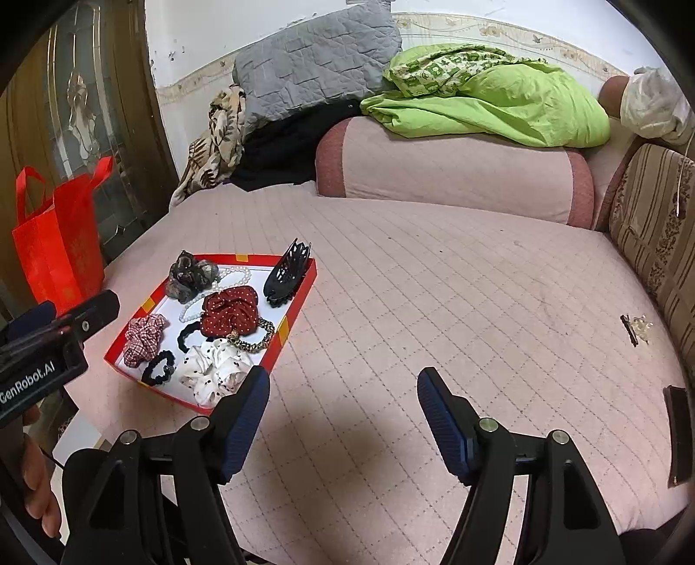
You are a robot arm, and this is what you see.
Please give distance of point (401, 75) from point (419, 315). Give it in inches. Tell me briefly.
The direct distance between point (401, 75) and point (419, 315) works out to 22.6 inches.
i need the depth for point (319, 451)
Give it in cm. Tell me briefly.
The distance from the camera to point (319, 451) is 21.3 centimetres.
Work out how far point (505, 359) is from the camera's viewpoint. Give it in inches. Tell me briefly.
From where the picture was taken, point (505, 359) is about 10.4 inches away.
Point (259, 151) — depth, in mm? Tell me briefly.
Point (259, 151) appears at a camera distance of 719 millimetres.
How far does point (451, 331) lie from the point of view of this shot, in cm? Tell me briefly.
The depth of point (451, 331) is 30.5 centimetres.
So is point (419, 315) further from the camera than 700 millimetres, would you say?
No
